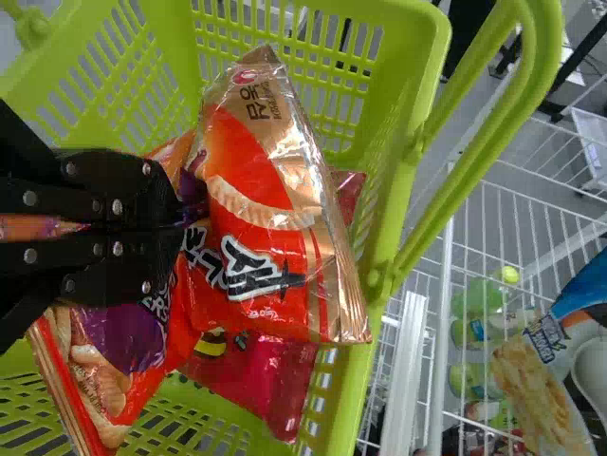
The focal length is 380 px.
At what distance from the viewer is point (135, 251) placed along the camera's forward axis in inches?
5.32

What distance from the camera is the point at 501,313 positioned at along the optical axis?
2.163ft

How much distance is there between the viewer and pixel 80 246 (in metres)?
0.111

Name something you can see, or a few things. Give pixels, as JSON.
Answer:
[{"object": "crumpled orange-and-gold bag", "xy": [251, 238]}, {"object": "red bag", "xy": [270, 385]}]

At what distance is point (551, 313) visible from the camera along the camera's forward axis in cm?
36.7

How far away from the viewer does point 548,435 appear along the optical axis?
0.326 m

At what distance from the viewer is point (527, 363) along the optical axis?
0.357 meters

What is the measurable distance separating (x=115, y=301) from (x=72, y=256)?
0.084 feet

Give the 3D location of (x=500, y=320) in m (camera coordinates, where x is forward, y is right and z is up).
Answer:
(0.652, 0.338, -0.167)

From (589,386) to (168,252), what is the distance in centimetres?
34.5

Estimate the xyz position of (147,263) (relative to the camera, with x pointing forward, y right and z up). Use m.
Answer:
(0.142, -0.061, -0.014)

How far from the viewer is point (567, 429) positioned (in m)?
0.311

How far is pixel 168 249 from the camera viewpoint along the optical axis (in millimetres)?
156
